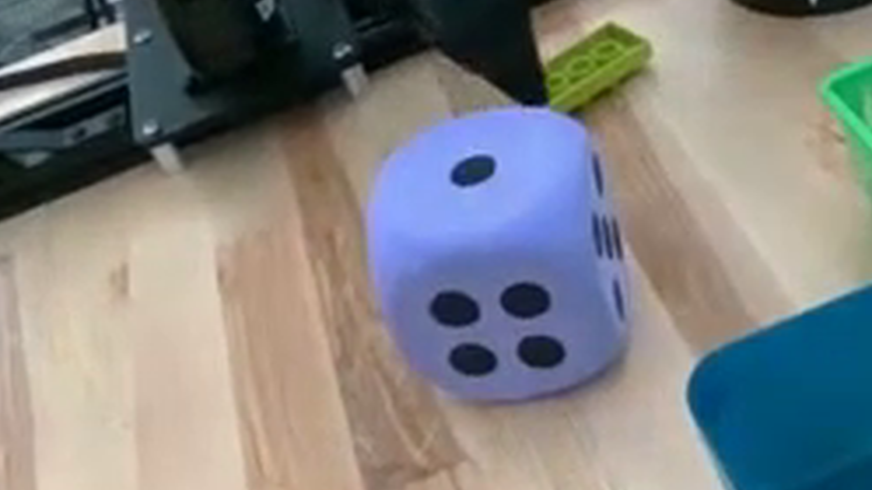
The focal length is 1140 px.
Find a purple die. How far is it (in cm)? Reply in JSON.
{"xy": [495, 239], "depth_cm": 37.3}
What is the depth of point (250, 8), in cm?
58.4
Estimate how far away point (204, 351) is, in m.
0.495
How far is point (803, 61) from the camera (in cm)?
53.1
